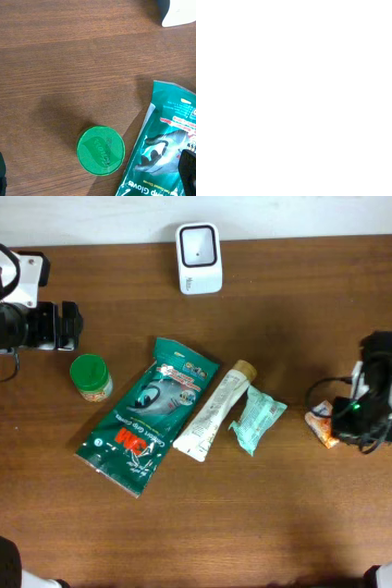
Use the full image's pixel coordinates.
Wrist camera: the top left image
object width the green-lidded jar near column 100, row 151: 6.7cm
distance from camera to the green-lidded jar near column 100, row 151: 24.3cm
